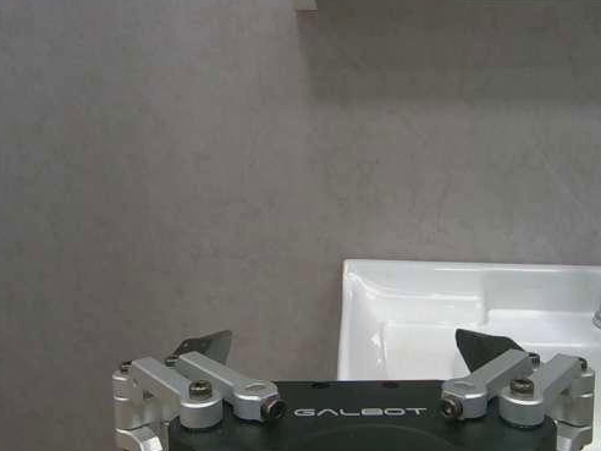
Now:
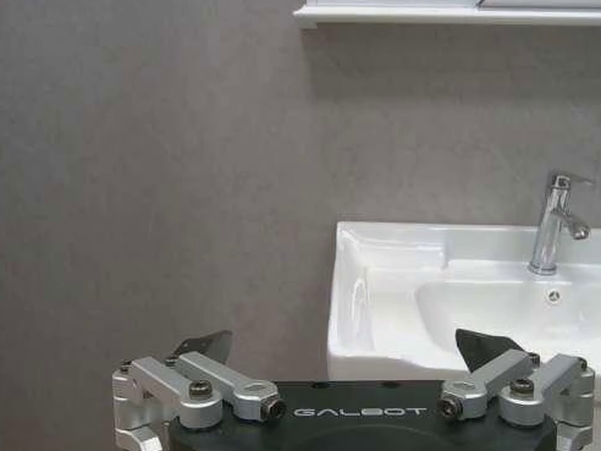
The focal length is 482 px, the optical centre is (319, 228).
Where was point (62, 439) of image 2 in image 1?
out of view
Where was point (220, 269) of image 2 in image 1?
[196, 316]
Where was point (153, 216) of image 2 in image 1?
[110, 251]
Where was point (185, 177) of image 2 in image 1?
[149, 202]
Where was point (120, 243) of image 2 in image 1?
[70, 284]
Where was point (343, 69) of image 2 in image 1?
[352, 62]
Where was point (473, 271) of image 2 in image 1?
[521, 328]
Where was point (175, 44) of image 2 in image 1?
[132, 31]
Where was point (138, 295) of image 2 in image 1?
[95, 346]
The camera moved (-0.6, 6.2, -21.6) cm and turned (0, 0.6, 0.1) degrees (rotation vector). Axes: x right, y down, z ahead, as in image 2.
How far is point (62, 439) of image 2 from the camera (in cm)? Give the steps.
Match in image 1: out of view, so can't triangulate
Estimated depth ≈ 118.1 cm
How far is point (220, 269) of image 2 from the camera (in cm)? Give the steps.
Match in image 1: (196, 316)
Lens distortion: small
Without the rotation = (196, 316) rotated by (0, -0.6, -0.1) degrees = (191, 316)
Shift in y = 316 − 269 = 47 px
Pixels from centre = 316 − 228 = 88 px
Depth = (focal length × move down − pixels from centre × move ahead) / shift = (482 × 6.2 − 88 × (-21.6)) / 47 = (2988.4 − (-1900.8)) / 47 = 4889.2 / 47 = 104.0 cm
